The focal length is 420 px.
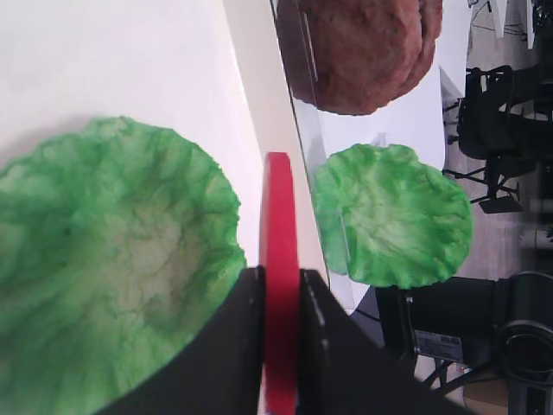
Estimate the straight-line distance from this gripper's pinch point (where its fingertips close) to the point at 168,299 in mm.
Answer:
70

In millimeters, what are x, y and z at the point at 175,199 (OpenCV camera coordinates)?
(-42, 4, 175)

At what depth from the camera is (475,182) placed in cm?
297.9

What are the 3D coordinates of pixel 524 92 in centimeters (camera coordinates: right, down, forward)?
(143.2, -56.0, 247.4)

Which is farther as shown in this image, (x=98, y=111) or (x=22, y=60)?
(x=98, y=111)

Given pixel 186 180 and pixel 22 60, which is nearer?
pixel 22 60

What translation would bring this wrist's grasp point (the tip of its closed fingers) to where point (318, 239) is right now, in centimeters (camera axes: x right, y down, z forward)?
(2.5, 0.5, 14.9)

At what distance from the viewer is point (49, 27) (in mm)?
151

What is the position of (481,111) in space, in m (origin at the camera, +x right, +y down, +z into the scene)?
(1.119, -0.421, 2.340)

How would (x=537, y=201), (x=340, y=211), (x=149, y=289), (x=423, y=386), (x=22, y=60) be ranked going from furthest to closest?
(x=537, y=201), (x=340, y=211), (x=149, y=289), (x=22, y=60), (x=423, y=386)

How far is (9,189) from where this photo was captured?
0.12 metres

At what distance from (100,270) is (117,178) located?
0.03m

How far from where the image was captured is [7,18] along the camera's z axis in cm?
14.0

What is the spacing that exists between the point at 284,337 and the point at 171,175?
96 mm

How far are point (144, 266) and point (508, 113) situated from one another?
8.567 ft

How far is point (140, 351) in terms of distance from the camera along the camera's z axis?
16.2 cm

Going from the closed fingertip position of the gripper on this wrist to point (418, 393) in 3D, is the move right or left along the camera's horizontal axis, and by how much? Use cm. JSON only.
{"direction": "right", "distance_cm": 2.0}

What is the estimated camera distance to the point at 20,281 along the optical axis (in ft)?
0.41

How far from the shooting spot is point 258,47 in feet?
0.75

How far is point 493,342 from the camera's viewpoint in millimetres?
436

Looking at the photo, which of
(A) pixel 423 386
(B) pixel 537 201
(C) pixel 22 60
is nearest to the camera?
(A) pixel 423 386

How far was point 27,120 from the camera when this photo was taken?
0.15 metres

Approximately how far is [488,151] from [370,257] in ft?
7.71

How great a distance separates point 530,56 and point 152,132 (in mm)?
4044

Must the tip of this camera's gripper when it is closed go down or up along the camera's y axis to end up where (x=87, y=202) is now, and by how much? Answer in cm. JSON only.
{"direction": "up", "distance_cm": 2.3}

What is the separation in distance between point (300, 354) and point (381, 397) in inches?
1.59

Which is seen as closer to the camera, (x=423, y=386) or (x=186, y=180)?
(x=423, y=386)
